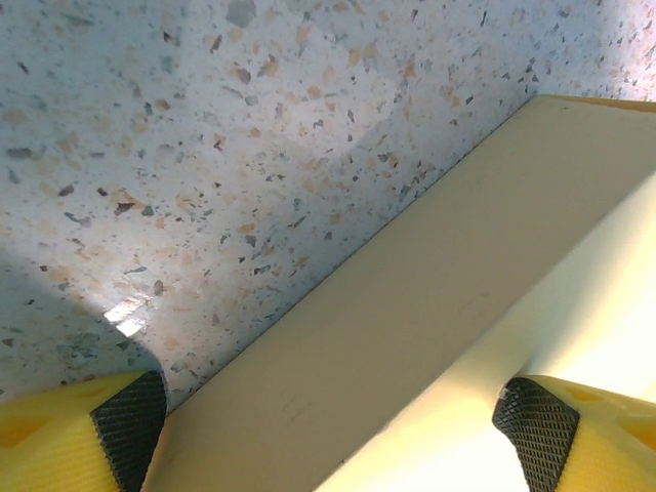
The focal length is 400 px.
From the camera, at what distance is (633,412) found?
69mm

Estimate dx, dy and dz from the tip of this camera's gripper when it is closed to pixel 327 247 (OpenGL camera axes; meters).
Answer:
(-0.001, 0.034, -0.004)

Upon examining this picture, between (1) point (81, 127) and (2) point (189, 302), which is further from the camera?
(2) point (189, 302)

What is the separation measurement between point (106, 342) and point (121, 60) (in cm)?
5.4

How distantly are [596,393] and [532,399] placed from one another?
0.037 ft

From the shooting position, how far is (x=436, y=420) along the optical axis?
0.250 ft

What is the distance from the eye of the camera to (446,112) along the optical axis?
9.6 centimetres

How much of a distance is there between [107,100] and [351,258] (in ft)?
0.202

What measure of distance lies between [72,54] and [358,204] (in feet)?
0.202

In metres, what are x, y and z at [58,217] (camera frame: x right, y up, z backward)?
(-0.046, 0.005, -0.068)

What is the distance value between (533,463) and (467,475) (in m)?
0.024

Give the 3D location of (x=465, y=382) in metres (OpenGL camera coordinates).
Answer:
(0.026, -0.026, -0.075)

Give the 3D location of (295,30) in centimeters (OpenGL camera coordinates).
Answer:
(-0.6, 3.9, -7.2)

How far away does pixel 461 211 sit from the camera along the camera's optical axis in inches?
3.56

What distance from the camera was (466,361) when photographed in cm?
7.1

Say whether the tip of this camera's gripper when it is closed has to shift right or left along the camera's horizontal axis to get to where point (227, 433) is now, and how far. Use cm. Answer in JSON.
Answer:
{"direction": "left", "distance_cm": 2.2}

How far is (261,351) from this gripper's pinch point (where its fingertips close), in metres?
0.019

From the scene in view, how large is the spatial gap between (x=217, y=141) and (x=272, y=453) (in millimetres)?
59

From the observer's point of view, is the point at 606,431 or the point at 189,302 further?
the point at 189,302

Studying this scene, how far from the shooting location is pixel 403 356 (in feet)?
0.244

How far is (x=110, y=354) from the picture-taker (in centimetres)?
8.3

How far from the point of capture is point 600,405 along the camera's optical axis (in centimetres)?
7.1

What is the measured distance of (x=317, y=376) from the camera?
8.1cm

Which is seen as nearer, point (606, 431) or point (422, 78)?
point (606, 431)
